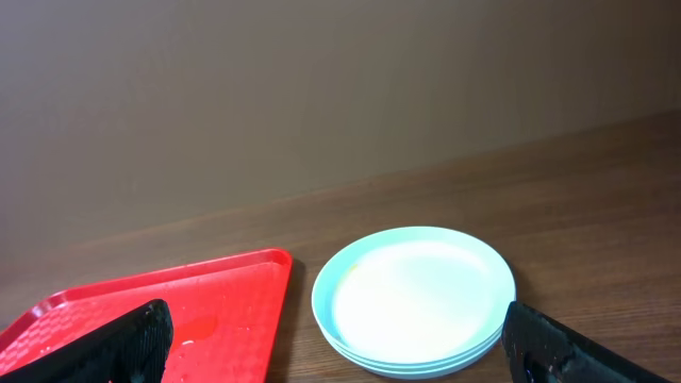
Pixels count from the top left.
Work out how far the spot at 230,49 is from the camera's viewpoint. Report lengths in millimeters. 537 mm
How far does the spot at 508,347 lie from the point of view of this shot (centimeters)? 9.3 cm
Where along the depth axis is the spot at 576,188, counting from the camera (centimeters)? 43.3 cm
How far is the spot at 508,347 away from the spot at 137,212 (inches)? 28.7 in
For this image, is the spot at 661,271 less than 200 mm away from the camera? no
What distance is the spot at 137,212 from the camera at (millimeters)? 676 mm
